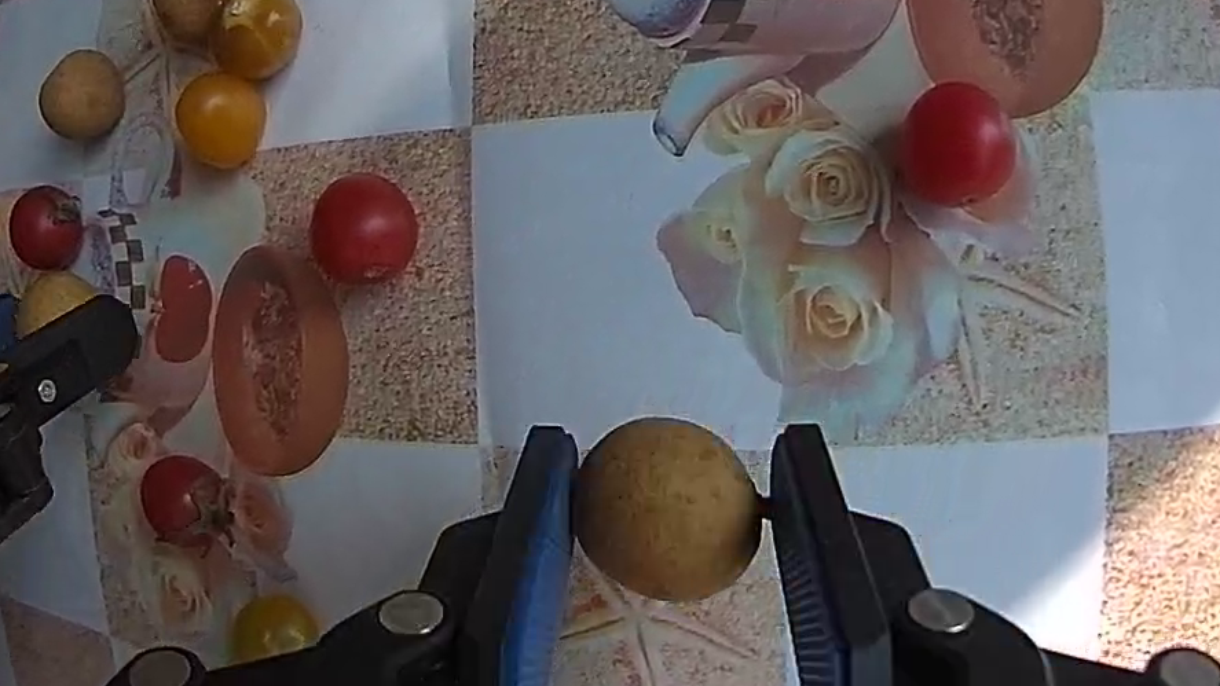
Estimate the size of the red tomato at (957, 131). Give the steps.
True size ≈ 2.2 cm
Edge pixels: (957, 81), (957, 205)
Size in pixels = 205 - 81 = 124 px
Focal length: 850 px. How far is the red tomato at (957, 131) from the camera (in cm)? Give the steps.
Distance from the camera = focal length · true size / size in pixels = 850 · 2.2 / 124 = 15.1 cm
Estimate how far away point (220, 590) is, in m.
0.180
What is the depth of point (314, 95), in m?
0.184
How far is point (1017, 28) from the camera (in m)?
0.154
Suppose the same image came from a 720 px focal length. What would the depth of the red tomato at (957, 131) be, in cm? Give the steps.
Distance from the camera = focal length · true size / size in pixels = 720 · 2.2 / 124 = 12.8 cm
